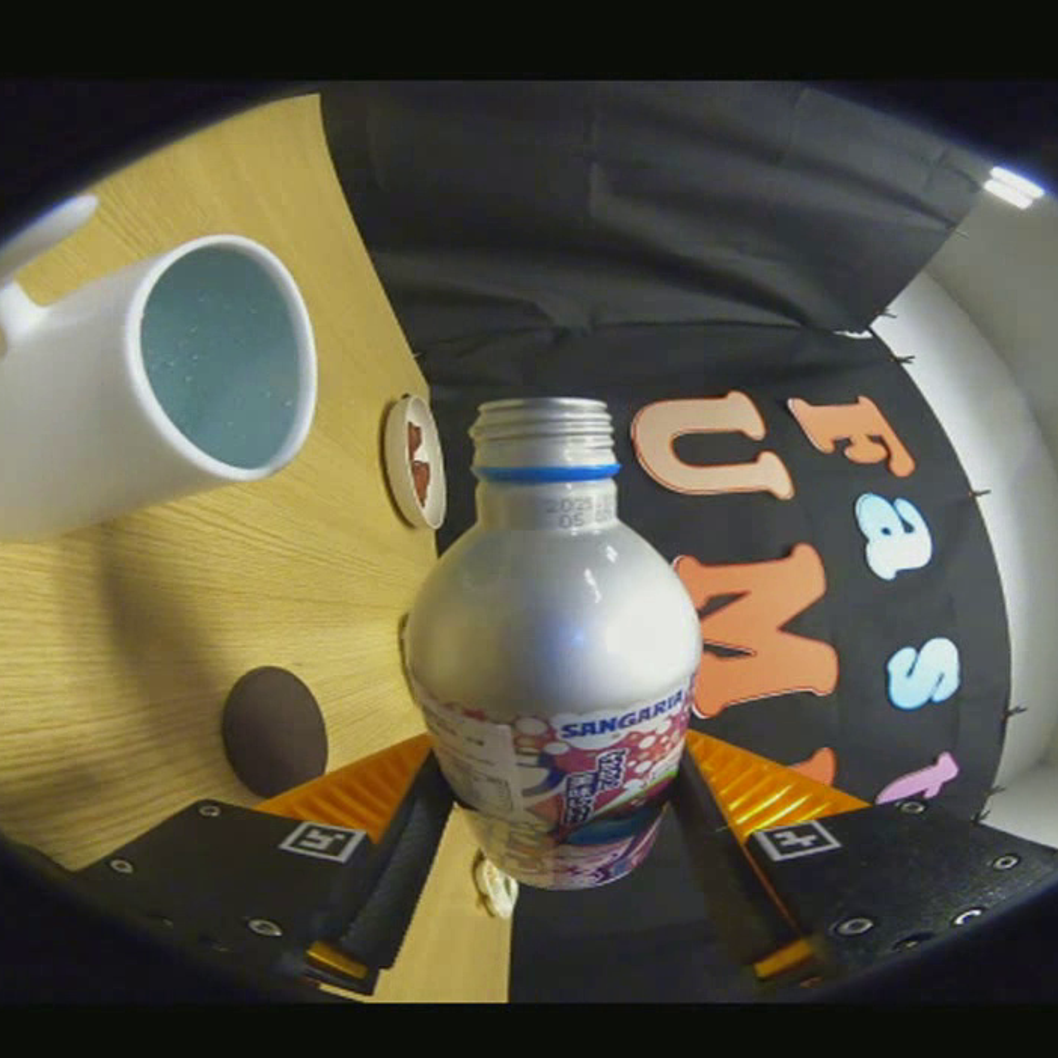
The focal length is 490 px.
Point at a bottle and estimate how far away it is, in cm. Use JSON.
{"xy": [552, 642], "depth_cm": 8.7}
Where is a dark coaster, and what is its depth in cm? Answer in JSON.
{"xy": [270, 718], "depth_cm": 24.3}
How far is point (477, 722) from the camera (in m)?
0.09
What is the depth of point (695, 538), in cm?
94.6
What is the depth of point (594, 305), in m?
0.91
